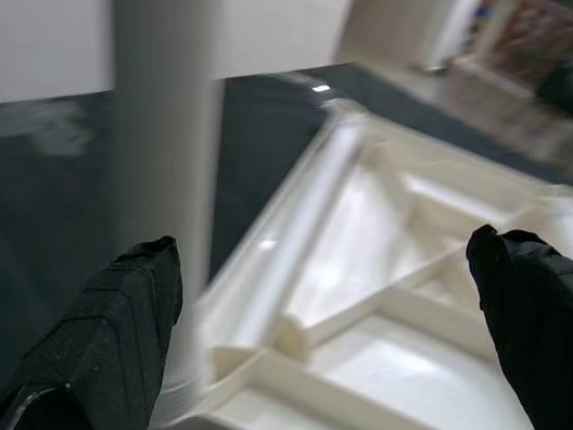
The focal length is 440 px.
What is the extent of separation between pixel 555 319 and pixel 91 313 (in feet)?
0.247

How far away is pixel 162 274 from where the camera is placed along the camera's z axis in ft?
0.302

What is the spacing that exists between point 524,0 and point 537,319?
1228 millimetres

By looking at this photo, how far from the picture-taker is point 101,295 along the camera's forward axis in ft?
0.241

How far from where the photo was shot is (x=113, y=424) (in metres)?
0.067

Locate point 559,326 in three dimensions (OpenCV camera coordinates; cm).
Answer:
(4.5, 1.8, 7.2)

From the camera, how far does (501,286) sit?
0.089 meters

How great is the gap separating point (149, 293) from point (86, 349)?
0.021 metres

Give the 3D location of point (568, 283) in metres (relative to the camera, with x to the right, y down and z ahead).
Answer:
(0.047, 0.011, 0.073)

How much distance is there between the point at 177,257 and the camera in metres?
0.104

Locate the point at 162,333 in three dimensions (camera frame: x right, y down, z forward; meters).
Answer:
(-0.025, 0.024, 0.089)

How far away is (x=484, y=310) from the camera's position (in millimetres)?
96

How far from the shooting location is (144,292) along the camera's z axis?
0.081m

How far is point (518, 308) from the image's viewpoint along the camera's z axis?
83 mm

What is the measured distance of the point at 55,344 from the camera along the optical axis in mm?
63

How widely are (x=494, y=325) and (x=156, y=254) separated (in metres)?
0.072
